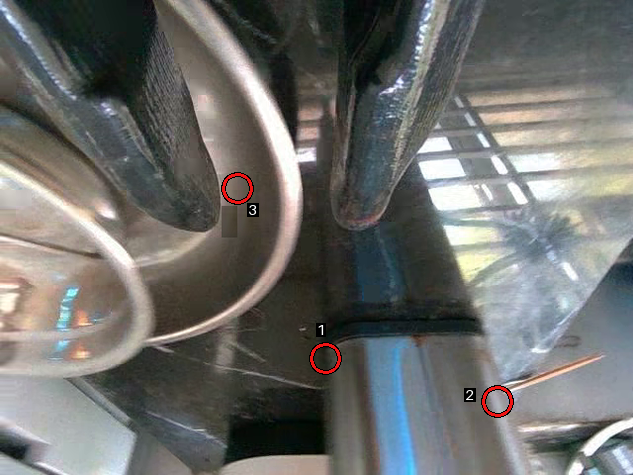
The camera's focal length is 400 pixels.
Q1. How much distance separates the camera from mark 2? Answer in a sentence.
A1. It's about 22.8 cm away.

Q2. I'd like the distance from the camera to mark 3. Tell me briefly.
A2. 15.4 cm, roughly.

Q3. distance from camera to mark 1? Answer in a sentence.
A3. Mark 1 sits about 25.5 cm away.

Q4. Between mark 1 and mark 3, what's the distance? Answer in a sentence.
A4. The distance is about 14.4 cm.

